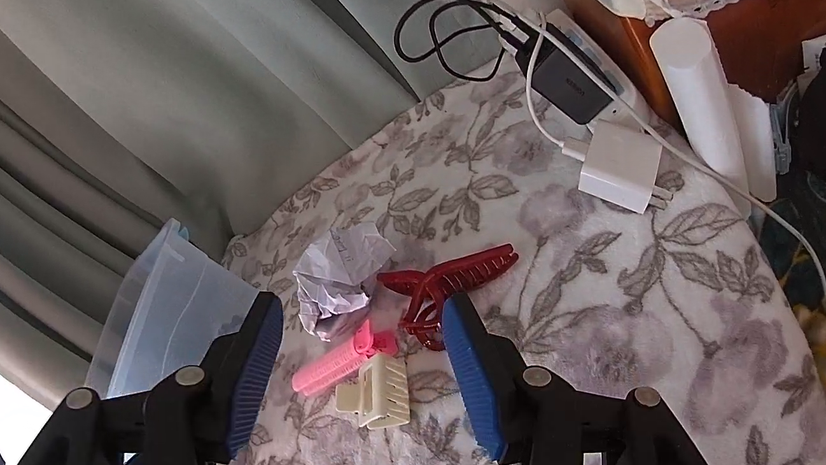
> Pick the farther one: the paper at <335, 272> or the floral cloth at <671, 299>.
The paper.
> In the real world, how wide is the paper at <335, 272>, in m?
0.066 m.
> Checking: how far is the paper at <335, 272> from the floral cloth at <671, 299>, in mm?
236 mm.
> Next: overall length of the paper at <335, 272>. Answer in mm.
101 mm.
